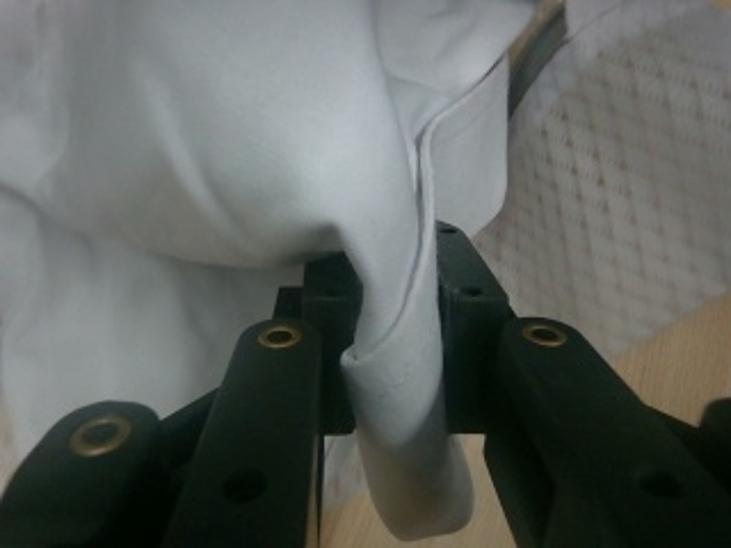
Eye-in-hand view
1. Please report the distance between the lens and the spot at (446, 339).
That's 7.8cm.
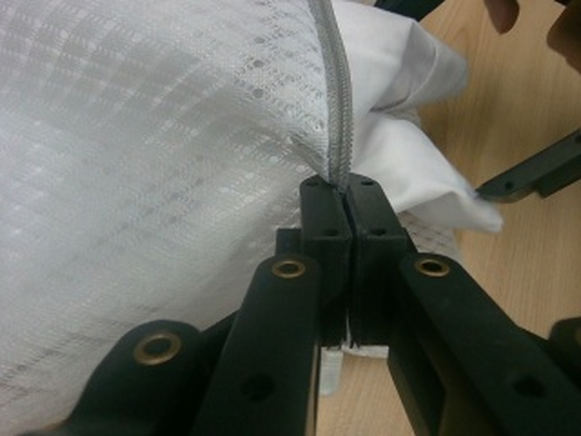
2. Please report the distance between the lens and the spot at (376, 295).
That's 8.2cm.
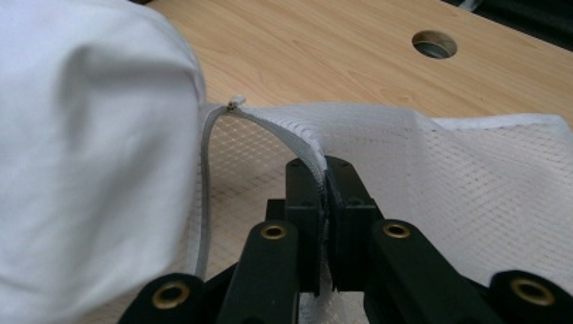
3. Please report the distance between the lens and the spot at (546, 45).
That's 33.8cm.
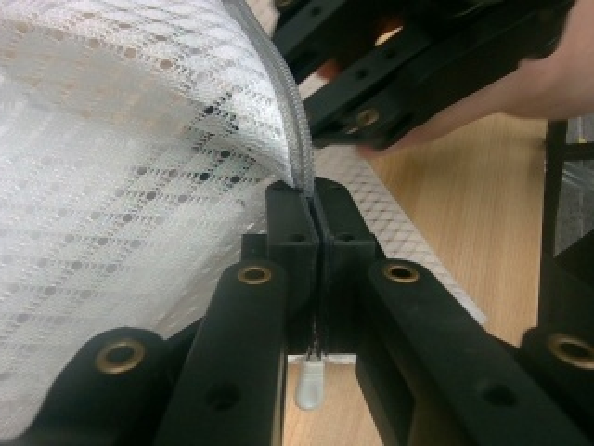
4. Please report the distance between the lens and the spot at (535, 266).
That's 24.4cm.
